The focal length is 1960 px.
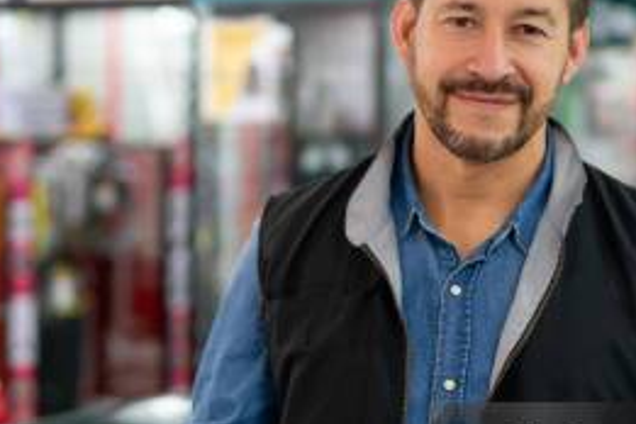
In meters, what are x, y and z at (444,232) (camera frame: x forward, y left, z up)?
(2.55, -0.16, -0.03)

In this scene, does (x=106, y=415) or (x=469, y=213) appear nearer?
(x=469, y=213)

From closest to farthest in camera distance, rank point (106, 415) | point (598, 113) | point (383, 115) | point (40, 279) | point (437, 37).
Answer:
point (437, 37)
point (106, 415)
point (383, 115)
point (598, 113)
point (40, 279)

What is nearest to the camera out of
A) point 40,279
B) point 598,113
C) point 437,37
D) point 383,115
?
point 437,37

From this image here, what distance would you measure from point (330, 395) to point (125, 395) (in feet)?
27.5

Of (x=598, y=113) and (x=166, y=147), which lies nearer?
(x=598, y=113)

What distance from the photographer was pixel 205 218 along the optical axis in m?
8.10

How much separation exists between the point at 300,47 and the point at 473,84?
5524mm

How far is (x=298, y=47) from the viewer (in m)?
7.87

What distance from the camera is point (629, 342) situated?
97.4 inches

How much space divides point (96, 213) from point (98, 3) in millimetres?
1199

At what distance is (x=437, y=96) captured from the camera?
7.89 feet

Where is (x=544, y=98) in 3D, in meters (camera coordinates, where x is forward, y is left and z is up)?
(2.40, -0.27, 0.14)

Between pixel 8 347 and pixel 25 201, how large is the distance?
2.97ft

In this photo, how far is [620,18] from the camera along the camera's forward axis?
8269mm

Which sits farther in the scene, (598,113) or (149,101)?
(149,101)

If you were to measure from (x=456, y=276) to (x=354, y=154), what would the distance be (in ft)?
17.7

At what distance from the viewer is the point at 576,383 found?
8.06 feet

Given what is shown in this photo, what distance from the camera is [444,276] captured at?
253 centimetres

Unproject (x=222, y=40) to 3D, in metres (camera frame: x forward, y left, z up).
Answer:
(7.83, 0.38, 0.68)

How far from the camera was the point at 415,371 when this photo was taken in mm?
2510

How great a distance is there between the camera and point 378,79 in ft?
24.8

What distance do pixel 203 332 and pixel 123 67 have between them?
153 inches
